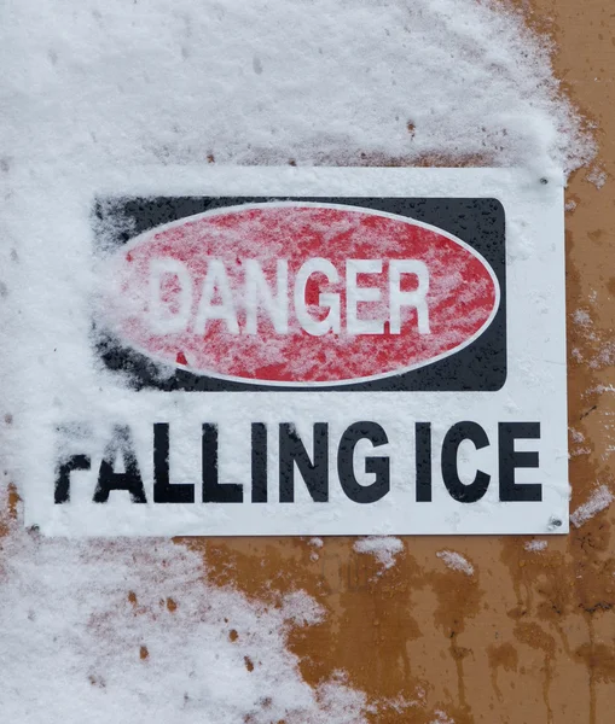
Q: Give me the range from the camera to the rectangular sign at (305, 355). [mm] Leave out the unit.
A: 632
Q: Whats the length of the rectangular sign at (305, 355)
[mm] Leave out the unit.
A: 347
